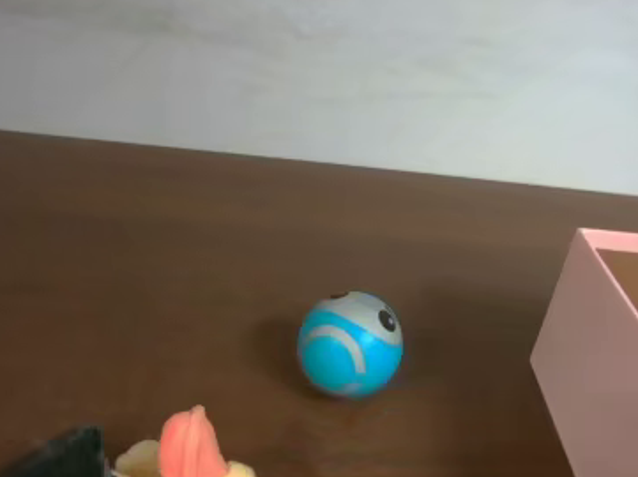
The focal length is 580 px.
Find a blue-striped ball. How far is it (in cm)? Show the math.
Position in the image: (349, 343)
Endpoints: (350, 292), (350, 396)
Size in the image = 396 - 292 = 104 px
Physical size: about 5.5 cm
Distance = focal length * physical size / size in the image = 580 * 5.5 / 104 = 30.7 cm
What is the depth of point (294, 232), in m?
0.481
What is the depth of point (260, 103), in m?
0.584
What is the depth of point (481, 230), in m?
0.531
